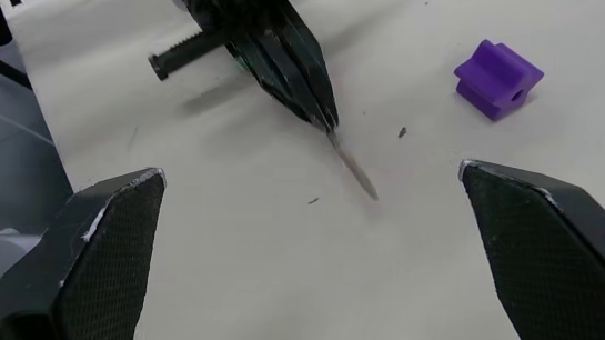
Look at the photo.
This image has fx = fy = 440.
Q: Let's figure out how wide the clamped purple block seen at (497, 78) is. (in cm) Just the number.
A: 3.5
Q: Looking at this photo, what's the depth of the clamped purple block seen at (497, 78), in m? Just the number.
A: 0.220
